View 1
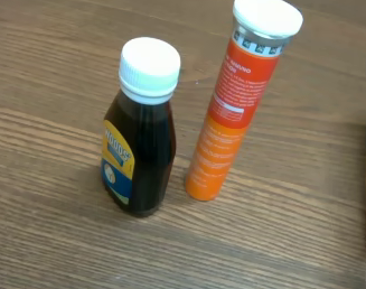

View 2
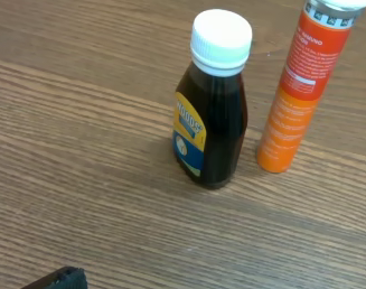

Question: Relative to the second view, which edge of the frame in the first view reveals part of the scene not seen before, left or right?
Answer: right

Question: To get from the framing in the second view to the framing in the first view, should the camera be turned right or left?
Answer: right

